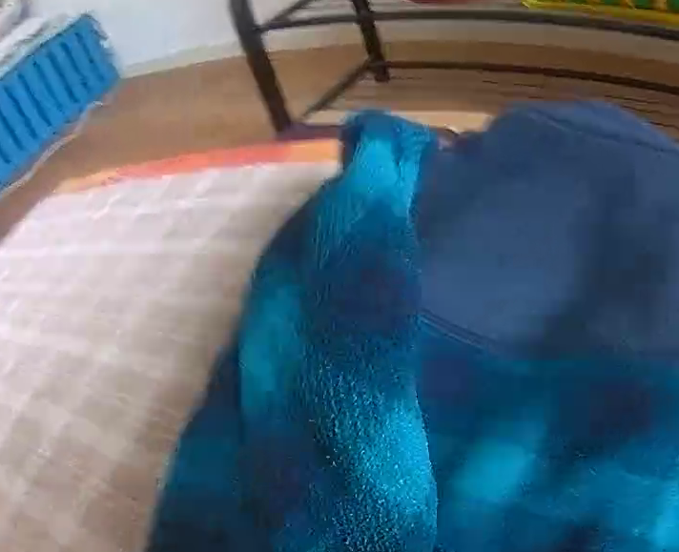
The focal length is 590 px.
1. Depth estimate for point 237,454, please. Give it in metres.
0.157 metres
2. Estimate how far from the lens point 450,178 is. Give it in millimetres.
247 millimetres
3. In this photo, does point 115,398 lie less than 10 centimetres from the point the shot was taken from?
No
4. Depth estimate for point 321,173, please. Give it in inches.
12.0 inches
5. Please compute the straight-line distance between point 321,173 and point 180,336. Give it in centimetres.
11.3 centimetres
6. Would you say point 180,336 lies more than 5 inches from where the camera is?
Yes
